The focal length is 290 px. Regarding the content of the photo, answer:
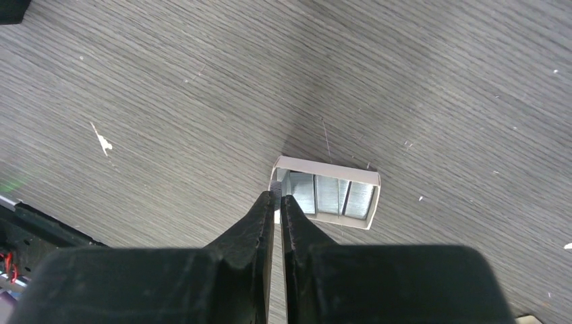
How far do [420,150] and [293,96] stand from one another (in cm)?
7.0

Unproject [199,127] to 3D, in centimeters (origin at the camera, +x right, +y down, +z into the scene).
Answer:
(-4.8, -2.2, 16.8)

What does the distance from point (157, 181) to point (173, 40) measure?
93mm

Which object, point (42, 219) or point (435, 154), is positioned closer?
point (435, 154)

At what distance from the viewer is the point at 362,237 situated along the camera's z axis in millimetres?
180

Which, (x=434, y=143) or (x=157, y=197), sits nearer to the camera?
(x=434, y=143)

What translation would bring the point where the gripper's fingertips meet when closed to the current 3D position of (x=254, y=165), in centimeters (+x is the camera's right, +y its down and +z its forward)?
(-1.3, -1.8, 2.3)

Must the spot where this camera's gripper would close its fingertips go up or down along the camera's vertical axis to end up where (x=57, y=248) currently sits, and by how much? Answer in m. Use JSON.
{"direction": "down", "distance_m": 0.050}

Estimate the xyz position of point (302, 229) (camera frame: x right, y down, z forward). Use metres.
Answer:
(0.006, 0.021, 0.095)

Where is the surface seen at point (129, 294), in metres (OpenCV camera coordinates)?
(-0.016, 0.014, 0.031)

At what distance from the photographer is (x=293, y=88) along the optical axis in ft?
0.48

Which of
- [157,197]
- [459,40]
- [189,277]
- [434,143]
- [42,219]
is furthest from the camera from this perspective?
[42,219]

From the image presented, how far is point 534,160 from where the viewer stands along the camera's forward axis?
0.450 feet

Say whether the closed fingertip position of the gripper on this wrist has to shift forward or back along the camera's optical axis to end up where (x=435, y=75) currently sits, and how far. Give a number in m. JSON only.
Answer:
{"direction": "back", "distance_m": 0.020}

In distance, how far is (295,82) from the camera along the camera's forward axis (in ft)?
0.47

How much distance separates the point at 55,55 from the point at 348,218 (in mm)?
192

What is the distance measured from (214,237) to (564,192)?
0.660ft

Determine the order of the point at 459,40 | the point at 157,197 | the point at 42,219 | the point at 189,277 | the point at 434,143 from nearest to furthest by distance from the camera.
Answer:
the point at 189,277
the point at 459,40
the point at 434,143
the point at 157,197
the point at 42,219

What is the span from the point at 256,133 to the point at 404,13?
3.53 inches

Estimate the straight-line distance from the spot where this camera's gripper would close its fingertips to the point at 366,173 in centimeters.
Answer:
5.0

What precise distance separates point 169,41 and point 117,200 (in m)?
0.13

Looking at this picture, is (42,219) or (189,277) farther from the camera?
(42,219)

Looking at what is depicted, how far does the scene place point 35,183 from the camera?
0.22 metres

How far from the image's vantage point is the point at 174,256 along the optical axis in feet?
0.11

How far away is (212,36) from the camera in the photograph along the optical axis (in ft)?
0.47

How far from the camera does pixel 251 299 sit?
0.06 m

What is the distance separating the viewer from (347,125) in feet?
0.49
